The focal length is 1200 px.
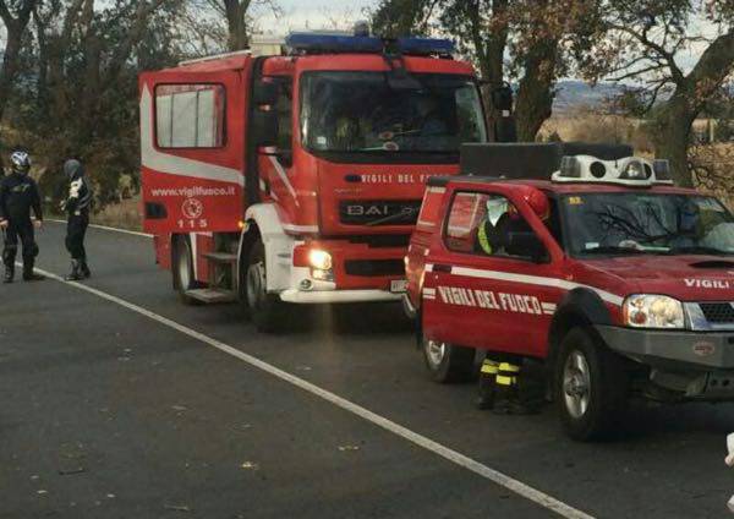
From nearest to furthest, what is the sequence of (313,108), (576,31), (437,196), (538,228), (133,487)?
(133,487)
(538,228)
(437,196)
(313,108)
(576,31)

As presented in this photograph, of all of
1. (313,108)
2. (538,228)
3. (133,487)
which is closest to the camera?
(133,487)

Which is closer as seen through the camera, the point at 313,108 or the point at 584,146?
the point at 584,146

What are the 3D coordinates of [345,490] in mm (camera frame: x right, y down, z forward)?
(-111, 1195, 6199)

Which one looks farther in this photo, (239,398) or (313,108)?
(313,108)

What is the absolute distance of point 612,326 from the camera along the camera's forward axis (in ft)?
23.1

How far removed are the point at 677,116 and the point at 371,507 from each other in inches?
607

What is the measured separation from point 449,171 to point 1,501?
6.91 m

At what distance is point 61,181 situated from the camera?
41406 mm

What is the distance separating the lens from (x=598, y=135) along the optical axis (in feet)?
106

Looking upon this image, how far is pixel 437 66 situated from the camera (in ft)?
41.1

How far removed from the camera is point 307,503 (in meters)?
5.95

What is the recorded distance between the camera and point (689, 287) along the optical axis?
22.7 ft

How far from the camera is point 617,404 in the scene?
7.07 m

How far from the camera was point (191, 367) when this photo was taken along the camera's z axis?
33.6 ft

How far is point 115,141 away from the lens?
43.6m

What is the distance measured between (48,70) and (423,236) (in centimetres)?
3950

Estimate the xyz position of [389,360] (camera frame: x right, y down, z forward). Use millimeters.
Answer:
(200, 892, 10570)

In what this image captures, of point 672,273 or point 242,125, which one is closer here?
point 672,273

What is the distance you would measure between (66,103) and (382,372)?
36665 mm

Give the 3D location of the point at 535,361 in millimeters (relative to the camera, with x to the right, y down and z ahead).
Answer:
(1222, 742, 8695)

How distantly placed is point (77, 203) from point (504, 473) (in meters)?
12.1

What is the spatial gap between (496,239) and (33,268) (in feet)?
40.8
